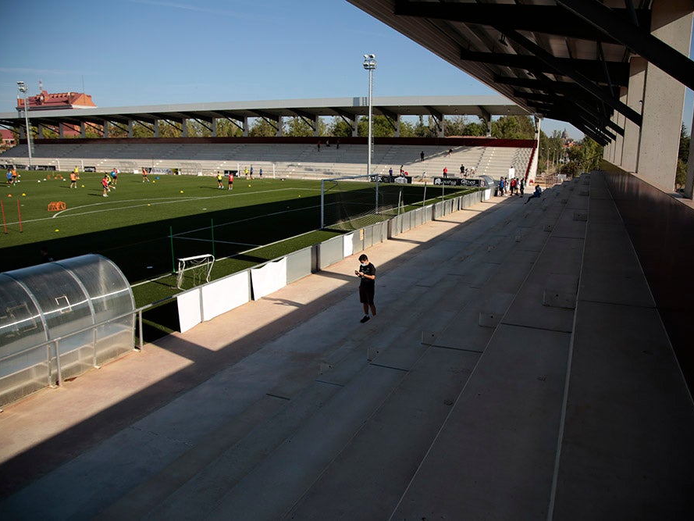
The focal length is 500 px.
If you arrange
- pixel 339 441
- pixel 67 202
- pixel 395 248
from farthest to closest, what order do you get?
1. pixel 67 202
2. pixel 395 248
3. pixel 339 441

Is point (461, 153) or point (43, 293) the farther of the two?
point (461, 153)

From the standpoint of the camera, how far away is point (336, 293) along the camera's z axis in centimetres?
1417

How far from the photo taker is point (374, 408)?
5.93 m

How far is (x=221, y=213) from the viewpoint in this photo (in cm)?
2869

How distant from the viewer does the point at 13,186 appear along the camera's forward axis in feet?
145

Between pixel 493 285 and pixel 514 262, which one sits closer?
pixel 493 285

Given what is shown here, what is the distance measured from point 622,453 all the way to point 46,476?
6.46 meters

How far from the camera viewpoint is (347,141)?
6759cm

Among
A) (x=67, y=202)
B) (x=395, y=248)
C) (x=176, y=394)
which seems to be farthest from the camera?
(x=67, y=202)

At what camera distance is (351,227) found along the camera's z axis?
925 inches

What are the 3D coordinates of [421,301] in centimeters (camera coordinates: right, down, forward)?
(192, 106, 1265)

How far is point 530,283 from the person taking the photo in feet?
26.4

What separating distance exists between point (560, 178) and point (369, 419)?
70381 mm

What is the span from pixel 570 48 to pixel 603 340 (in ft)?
45.1

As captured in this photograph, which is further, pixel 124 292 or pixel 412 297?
pixel 412 297

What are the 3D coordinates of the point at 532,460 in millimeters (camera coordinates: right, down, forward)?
(1331, 1430, 3513)

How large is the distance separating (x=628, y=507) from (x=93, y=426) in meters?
7.22

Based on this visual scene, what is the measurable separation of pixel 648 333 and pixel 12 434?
834cm

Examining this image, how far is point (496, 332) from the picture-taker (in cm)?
590

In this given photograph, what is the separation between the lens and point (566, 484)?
2872 millimetres

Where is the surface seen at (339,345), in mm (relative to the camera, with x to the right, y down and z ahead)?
(-156, 1752, 10237)

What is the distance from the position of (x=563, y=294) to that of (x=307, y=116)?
6582cm
